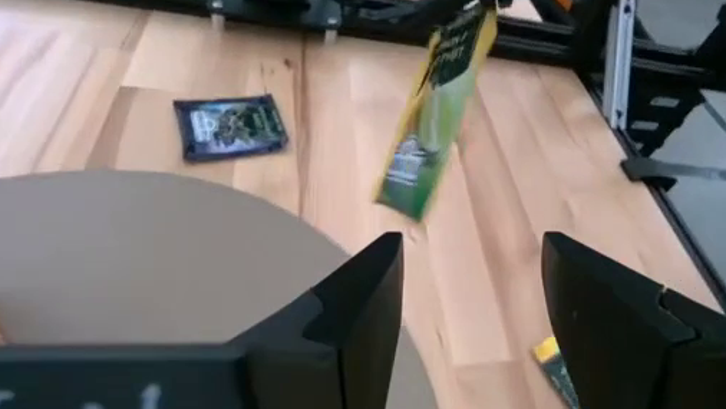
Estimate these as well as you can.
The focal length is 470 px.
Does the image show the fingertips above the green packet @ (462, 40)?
No.
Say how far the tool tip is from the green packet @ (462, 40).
About 7.1 cm.
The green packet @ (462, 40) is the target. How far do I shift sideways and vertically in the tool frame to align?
Left 0.1 cm, then up 4.5 cm.
